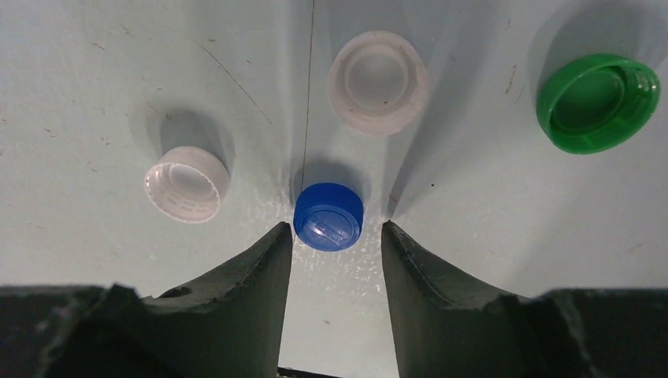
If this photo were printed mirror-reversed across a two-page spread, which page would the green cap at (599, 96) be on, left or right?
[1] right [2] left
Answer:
[2] left
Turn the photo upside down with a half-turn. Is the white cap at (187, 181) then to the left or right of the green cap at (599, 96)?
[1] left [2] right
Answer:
[2] right
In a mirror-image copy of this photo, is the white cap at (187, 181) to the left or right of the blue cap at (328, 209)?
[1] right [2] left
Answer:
[1] right
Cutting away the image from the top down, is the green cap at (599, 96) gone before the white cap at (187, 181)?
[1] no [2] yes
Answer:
[2] yes
